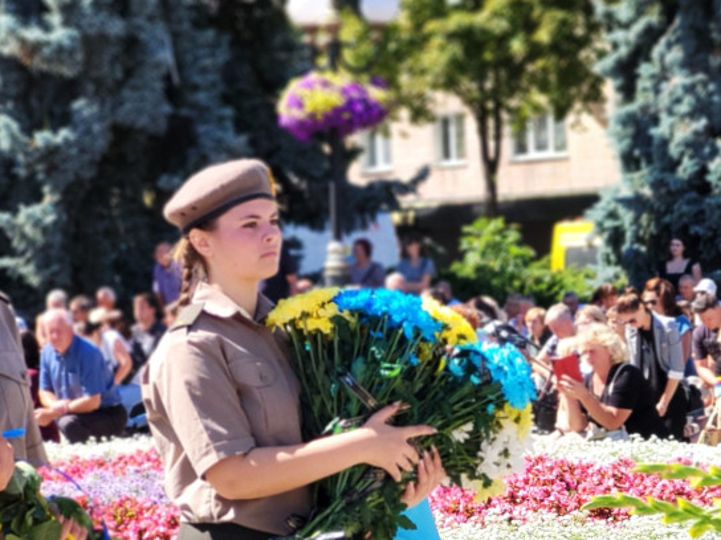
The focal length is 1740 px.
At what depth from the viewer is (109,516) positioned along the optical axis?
10.1m

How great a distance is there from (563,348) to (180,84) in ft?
41.2

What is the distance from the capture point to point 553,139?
154ft

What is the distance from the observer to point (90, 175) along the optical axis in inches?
958

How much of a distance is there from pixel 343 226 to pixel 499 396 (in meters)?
16.3

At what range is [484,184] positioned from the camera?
47662mm

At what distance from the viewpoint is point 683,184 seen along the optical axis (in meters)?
23.9

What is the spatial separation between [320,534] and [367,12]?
14584 mm

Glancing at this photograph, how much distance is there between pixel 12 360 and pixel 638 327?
10114mm

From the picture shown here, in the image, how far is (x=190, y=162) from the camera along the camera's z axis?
81.6ft

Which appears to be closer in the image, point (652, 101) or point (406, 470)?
point (406, 470)

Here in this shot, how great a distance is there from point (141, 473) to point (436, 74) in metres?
29.7

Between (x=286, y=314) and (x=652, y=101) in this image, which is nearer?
(x=286, y=314)

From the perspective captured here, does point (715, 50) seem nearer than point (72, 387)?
No

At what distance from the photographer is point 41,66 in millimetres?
24150

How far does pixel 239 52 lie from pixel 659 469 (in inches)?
940

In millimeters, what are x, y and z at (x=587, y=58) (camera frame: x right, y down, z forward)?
(5416, -5038, 41325)

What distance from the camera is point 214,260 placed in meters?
4.26

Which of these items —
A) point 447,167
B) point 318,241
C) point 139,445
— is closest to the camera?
point 139,445

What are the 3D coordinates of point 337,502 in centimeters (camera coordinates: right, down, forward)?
(-5, 54, 403)

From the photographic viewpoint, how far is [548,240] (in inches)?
1748

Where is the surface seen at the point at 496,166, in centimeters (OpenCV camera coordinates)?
(335, -257, 4282)

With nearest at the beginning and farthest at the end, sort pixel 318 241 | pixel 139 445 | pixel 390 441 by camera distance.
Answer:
pixel 390 441
pixel 139 445
pixel 318 241
